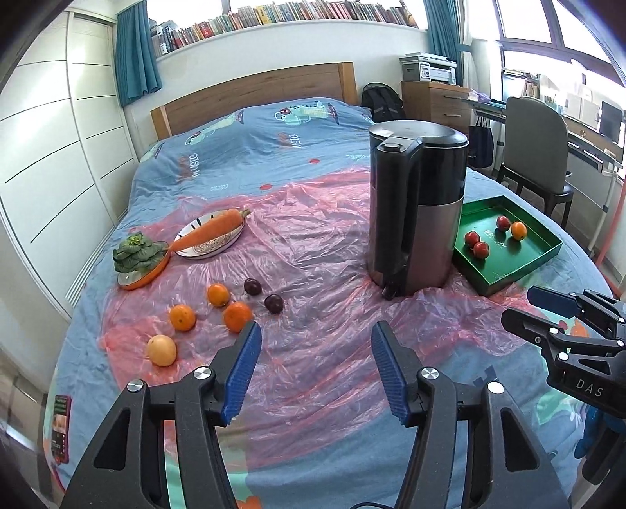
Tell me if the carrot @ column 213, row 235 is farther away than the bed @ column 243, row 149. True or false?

false

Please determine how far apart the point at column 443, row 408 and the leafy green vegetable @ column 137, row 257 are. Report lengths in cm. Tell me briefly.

Around 60.2 cm.

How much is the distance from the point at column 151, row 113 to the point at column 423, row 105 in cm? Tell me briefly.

~203.7 cm

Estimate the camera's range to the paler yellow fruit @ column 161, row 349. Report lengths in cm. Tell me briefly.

Close to 29.3 cm.

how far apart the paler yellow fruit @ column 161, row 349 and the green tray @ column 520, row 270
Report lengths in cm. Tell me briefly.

Somewhere around 59.0 cm.

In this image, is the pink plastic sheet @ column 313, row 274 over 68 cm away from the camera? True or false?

false

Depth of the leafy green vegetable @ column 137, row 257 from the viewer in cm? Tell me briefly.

Estimated at 45.0 cm.

